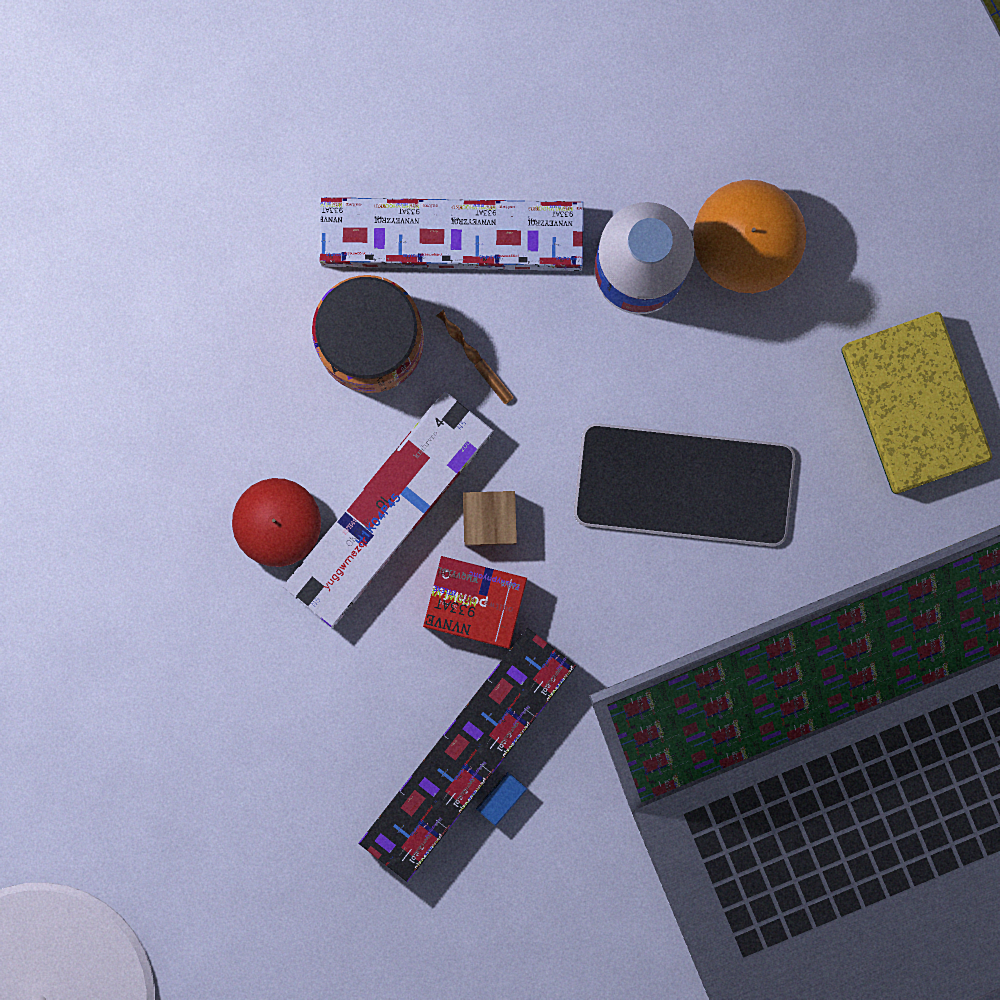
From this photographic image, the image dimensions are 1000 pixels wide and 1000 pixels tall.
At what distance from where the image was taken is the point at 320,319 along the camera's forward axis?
2691 mm

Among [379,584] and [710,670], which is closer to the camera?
[710,670]

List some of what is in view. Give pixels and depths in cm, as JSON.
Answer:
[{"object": "block", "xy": [501, 798], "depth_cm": 276.4}, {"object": "box", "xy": [475, 602], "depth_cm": 275.3}]

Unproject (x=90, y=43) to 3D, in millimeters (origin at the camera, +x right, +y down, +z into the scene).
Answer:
(-297, -331, 2809)

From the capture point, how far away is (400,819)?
2.75 meters

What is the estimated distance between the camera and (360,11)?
2811 millimetres

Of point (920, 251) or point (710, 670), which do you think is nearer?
point (710, 670)

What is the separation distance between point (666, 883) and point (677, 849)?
0.084ft

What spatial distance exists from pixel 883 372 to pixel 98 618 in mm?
592

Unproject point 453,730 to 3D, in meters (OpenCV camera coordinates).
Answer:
(-0.033, 0.164, 2.751)

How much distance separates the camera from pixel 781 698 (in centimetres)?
269.8

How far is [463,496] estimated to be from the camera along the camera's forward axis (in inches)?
108.60

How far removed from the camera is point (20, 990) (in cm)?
276.2

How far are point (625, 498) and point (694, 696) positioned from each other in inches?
8.02

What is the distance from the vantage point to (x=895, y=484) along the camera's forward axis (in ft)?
9.09

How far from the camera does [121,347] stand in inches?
110.23

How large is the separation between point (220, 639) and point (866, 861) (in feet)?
1.61
